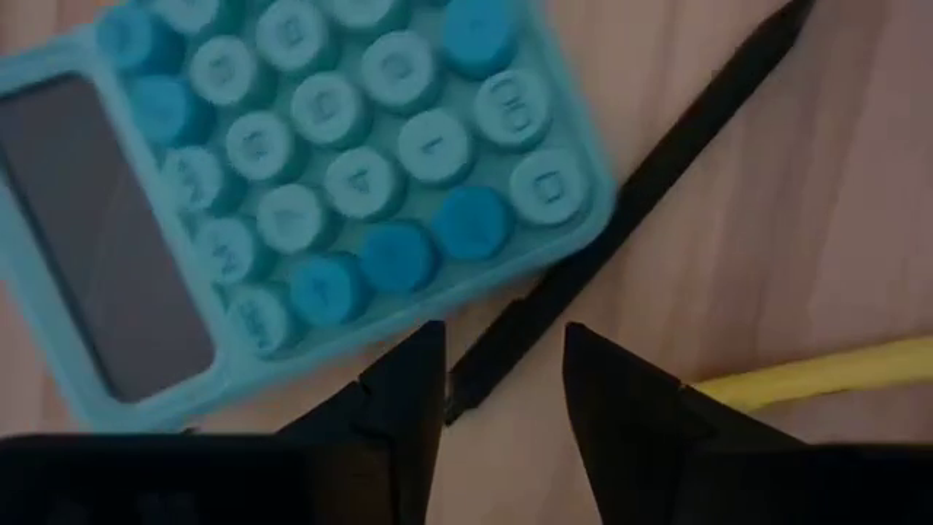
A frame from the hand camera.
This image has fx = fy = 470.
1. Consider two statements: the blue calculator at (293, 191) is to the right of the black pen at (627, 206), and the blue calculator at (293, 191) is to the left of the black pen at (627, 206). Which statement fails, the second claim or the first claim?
The first claim
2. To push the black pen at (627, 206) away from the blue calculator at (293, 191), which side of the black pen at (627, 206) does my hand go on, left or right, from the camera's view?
Left
